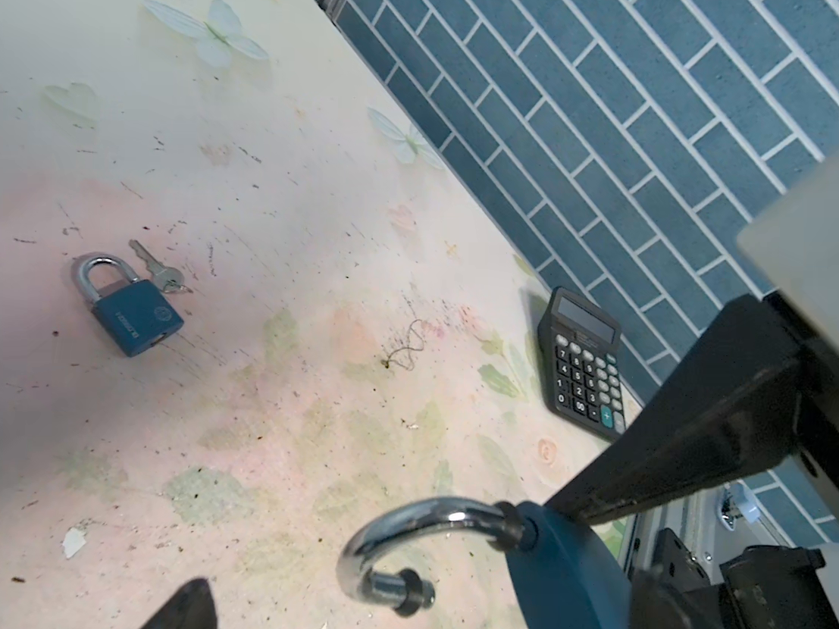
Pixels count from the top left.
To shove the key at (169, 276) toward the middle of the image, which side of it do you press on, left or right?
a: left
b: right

a: left

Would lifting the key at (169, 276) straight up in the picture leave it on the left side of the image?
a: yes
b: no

a: yes

